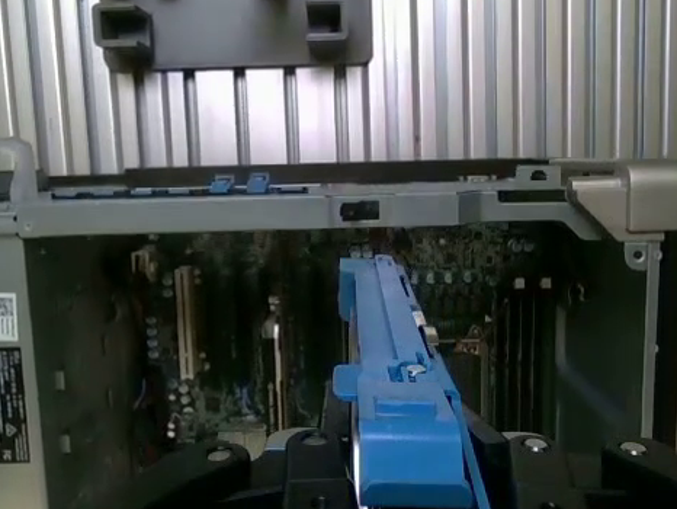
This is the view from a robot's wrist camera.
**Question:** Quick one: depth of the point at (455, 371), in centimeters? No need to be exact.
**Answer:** 46 cm

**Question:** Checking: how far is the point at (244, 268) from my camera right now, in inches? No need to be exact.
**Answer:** 18 in

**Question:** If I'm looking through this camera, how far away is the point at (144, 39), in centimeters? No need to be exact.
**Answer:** 42 cm

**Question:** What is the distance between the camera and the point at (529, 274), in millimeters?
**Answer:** 451 mm

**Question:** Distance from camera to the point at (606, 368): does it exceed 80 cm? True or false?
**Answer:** false

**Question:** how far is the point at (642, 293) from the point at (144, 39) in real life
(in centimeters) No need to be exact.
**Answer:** 38 cm

